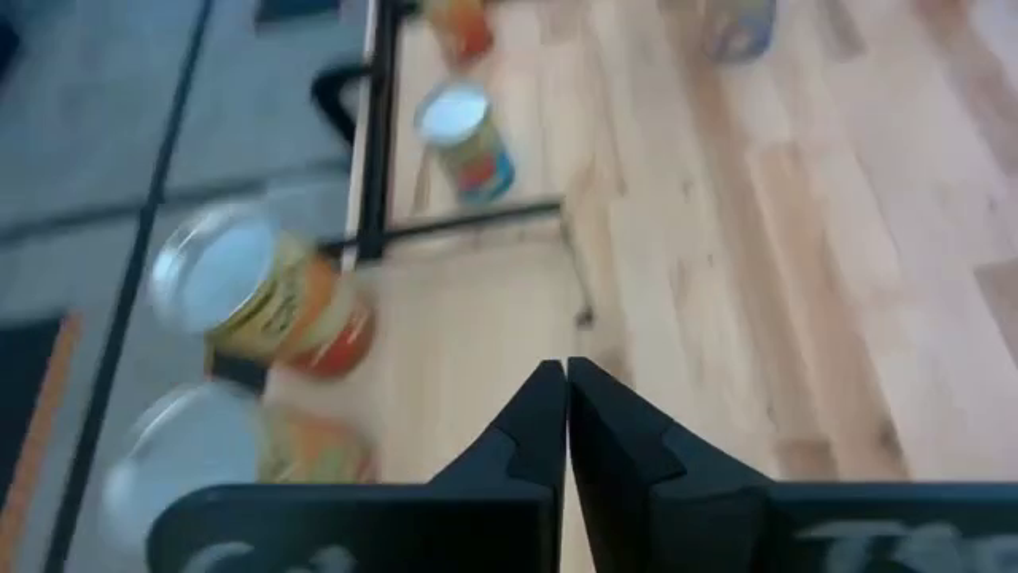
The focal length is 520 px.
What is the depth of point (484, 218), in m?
0.496
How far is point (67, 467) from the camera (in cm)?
147.5
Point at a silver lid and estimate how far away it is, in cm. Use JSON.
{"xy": [213, 260], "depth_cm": 23.8}
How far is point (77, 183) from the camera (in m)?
2.022
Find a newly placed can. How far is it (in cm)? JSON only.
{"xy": [457, 129], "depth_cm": 43.9}
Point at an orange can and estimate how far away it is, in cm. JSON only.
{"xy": [468, 34], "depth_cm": 57.2}
